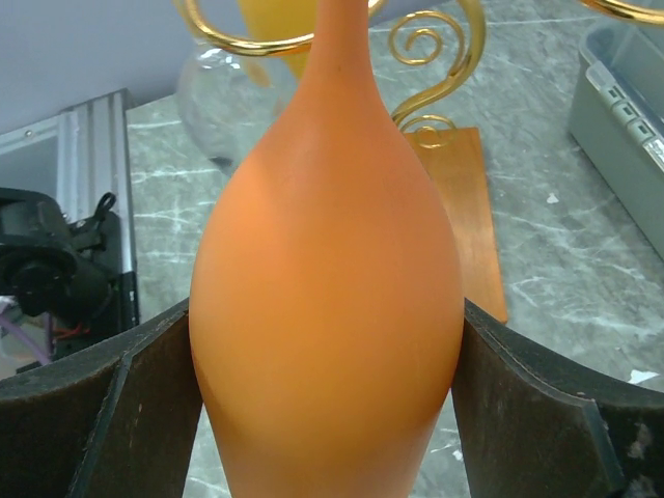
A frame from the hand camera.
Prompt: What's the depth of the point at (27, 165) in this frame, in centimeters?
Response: Roughly 59.2 cm.

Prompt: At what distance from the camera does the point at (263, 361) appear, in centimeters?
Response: It's roughly 9.0 cm from the lens.

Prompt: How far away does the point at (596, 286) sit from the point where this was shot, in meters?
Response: 0.397 m or so.

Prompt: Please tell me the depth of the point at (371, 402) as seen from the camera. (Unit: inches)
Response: It's 3.6 in away.

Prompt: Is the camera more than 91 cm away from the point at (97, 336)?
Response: no

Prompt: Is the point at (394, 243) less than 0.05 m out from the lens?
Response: no

